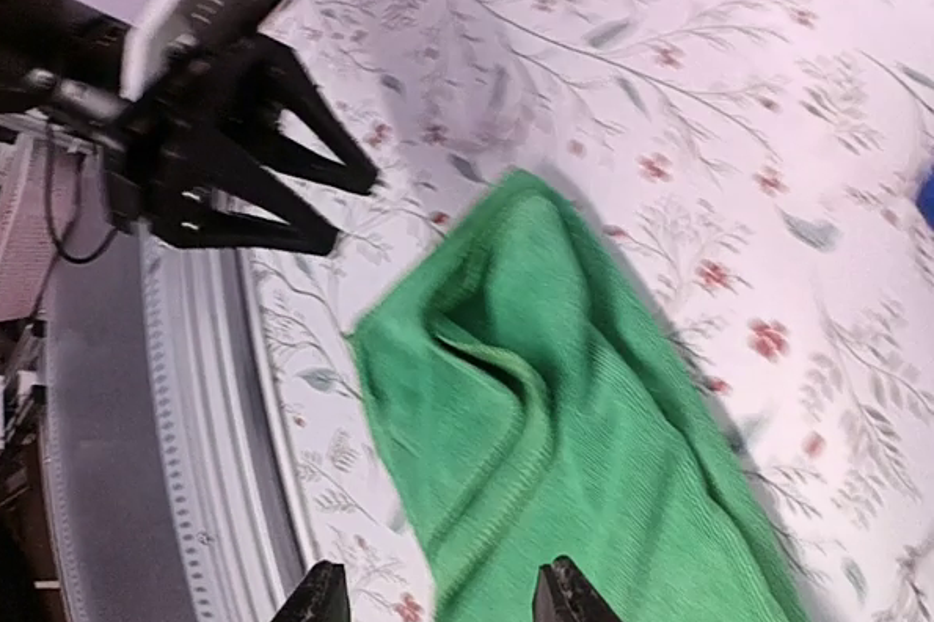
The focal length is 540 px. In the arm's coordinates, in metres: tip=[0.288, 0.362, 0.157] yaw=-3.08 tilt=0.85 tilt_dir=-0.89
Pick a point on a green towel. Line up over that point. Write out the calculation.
Green towel: at (542, 423)
Where the gripper would land: (622, 491)
Error right in the image ≈ -0.034 m
Error up in the image ≈ 0.031 m
Image right, in the arm's axes = (cos(yaw), sin(yaw)) = (cos(-3.08), sin(-3.08)) = (-0.998, -0.062)
Image up, in the arm's axes = (-sin(yaw), cos(yaw)) = (0.062, -0.998)
Move = error right * image right + error up * image up = -0.034 * (-0.998, -0.062) + 0.031 * (0.062, -0.998) = (0.036, -0.029) m
Target = tip + move = (0.288, 0.362) + (0.036, -0.029) = (0.324, 0.333) m
Length of the move = sqrt(0.036^2 + (-0.029)^2) = 0.046 m
Lined up already (within 0.02 m)? 0.046 >= 0.02, so no
